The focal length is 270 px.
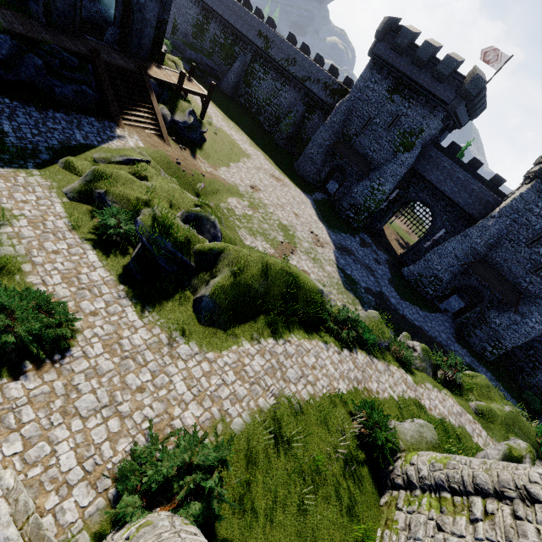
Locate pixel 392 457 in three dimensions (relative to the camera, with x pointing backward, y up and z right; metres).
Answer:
(-9.61, -6.62, 4.31)

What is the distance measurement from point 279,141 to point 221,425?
3887 centimetres

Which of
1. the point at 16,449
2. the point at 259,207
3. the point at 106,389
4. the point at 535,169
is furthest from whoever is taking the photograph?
the point at 535,169

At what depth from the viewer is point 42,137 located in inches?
505

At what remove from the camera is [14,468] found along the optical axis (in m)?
5.15

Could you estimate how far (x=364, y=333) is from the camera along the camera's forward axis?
47.5 ft

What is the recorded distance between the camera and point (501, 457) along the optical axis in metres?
9.01

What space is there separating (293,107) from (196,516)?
43466 mm

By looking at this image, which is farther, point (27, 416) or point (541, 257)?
point (541, 257)

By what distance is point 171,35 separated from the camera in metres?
49.2

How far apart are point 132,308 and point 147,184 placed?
6.94 metres

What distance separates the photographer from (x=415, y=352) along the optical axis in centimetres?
1691

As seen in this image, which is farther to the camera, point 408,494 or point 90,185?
point 90,185

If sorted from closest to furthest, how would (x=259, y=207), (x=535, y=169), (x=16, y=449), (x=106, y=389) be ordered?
1. (x=16, y=449)
2. (x=106, y=389)
3. (x=259, y=207)
4. (x=535, y=169)

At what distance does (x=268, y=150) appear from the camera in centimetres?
3500

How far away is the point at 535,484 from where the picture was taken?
252 inches

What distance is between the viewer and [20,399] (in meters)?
5.92

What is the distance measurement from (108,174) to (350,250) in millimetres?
22036

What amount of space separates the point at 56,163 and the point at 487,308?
36282 millimetres

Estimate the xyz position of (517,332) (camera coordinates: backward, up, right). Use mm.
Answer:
(-25812, -5848, 23433)

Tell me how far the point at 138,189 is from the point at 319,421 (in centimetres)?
1225

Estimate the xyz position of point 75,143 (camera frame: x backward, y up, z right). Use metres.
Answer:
(-13.72, 6.45, -9.88)
